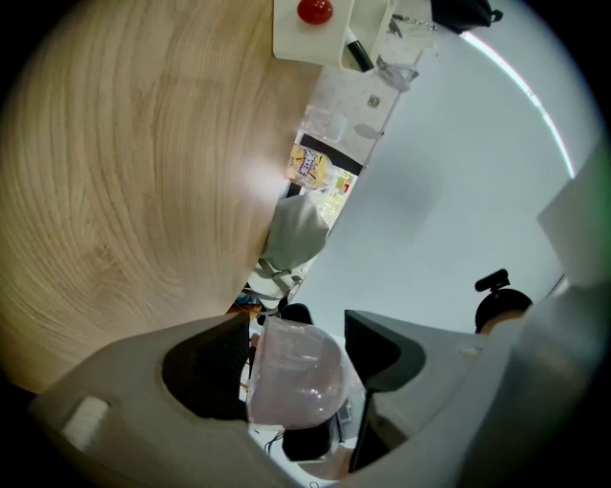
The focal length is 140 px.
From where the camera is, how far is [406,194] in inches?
16.79

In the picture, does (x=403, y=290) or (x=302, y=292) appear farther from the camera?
(x=302, y=292)

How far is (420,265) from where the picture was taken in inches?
20.11

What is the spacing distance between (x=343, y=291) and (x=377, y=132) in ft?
2.141

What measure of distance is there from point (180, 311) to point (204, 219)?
0.162 meters

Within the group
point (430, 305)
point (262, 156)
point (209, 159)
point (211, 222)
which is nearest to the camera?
point (209, 159)

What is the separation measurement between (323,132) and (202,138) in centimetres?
28.1

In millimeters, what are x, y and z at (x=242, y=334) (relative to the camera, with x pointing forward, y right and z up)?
(74, -37, -55)

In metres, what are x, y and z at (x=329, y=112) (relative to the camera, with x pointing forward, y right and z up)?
(0.254, 0.056, 0.293)

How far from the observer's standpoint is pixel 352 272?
2.017ft

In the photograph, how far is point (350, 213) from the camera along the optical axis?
51.1cm

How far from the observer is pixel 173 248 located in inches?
5.18

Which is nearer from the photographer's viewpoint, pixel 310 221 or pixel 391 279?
pixel 310 221

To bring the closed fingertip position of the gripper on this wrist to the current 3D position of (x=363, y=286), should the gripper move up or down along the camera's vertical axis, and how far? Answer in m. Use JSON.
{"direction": "down", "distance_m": 0.150}

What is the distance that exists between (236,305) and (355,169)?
2.321 feet

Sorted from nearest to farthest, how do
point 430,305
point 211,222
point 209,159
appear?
point 209,159
point 211,222
point 430,305

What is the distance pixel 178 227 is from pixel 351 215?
50.4 centimetres

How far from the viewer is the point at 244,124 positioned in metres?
0.138

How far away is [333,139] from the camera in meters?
0.295

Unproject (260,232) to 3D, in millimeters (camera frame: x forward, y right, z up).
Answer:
(370, -118, 30)

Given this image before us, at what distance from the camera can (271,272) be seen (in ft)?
1.529

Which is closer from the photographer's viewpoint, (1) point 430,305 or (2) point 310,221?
(2) point 310,221

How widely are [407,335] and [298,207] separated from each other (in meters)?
0.465

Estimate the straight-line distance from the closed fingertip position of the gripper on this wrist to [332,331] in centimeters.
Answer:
92.5

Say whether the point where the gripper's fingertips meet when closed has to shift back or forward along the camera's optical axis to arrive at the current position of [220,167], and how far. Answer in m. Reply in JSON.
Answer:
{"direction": "forward", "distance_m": 0.034}

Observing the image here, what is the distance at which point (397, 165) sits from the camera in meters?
0.396

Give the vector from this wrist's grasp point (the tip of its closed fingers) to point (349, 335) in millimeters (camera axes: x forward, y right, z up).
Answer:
(-27, 22, -7)
